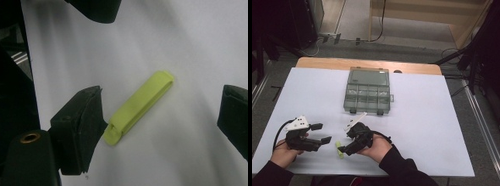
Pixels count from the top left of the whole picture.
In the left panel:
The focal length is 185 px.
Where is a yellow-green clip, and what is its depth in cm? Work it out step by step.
Location: (138, 106)
Endpoints: (105, 139), (168, 72)
Apparent size = sqrt((168 - 105)^2 + (139 - 72)^2) = 92 px
Physical size ≈ 6.7 cm
Distance = focal length * physical size / apparent size = 185 * 6.7 / 92 = 13.5 cm
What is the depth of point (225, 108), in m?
0.090
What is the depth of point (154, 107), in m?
0.137
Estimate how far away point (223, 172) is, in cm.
11.4
